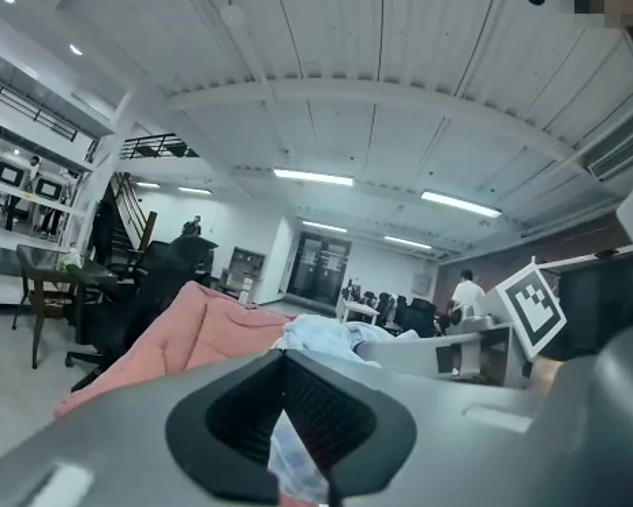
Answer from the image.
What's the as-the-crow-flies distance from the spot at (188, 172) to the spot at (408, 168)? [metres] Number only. 4.69
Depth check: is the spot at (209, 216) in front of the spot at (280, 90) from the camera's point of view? No.
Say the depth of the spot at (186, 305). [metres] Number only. 0.72
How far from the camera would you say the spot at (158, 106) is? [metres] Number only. 1.94
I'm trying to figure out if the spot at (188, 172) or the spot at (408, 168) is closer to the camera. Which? spot at (408, 168)
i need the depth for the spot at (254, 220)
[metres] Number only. 4.64
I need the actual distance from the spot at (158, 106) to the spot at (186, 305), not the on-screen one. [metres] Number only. 3.01
